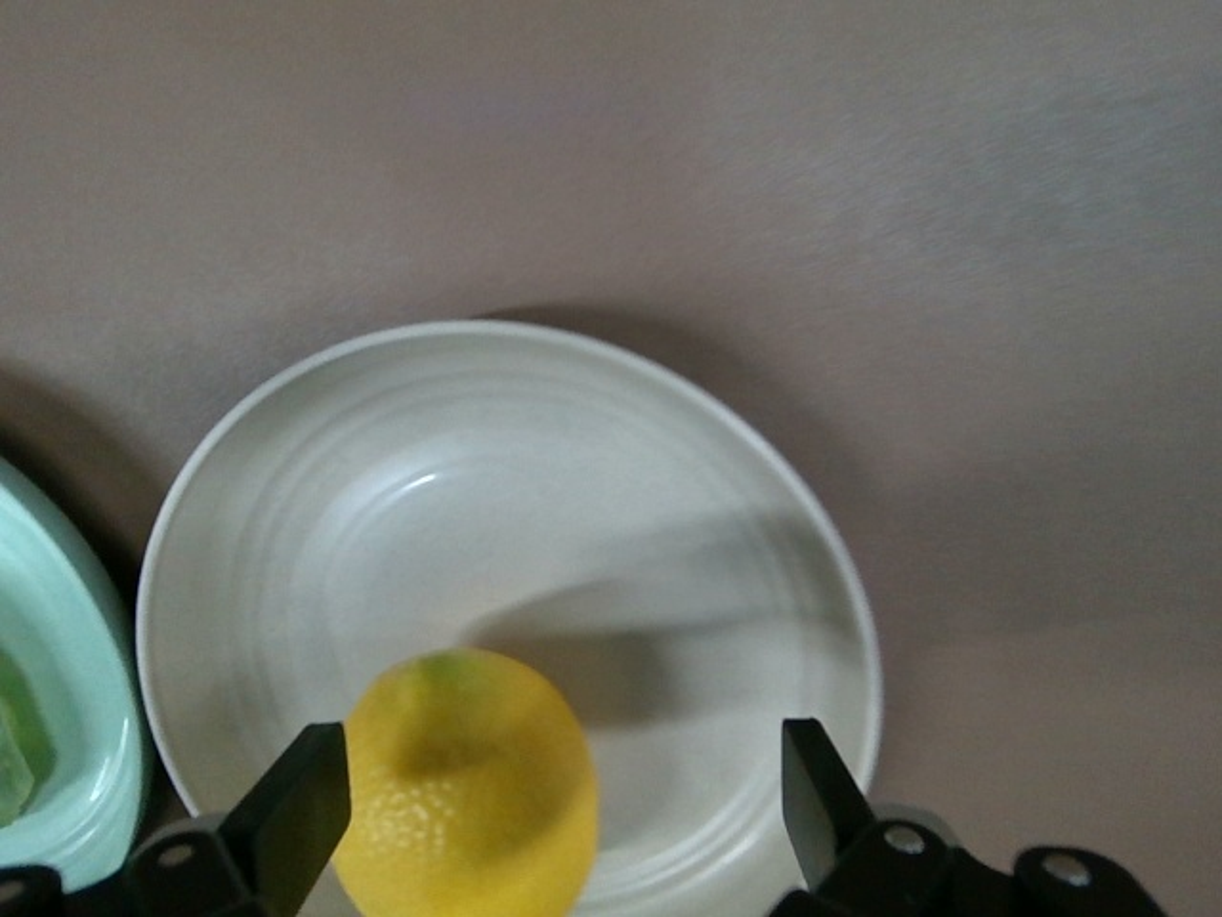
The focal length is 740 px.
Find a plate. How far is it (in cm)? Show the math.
Pixel: (524, 491)
Endpoints: (161, 512), (880, 706)
Apparent size = sqrt((880 - 161)**2 + (706 - 512)**2) = 745 px
Actual size ~ 18.8 cm
Distance from the camera = focal length * actual size / apparent size = 740 * 18.8 / 745 = 18.7 cm
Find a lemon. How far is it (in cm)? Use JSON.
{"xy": [472, 782], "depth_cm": 15.7}
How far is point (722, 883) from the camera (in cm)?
20.7
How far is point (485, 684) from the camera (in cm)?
17.0
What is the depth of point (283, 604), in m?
0.206
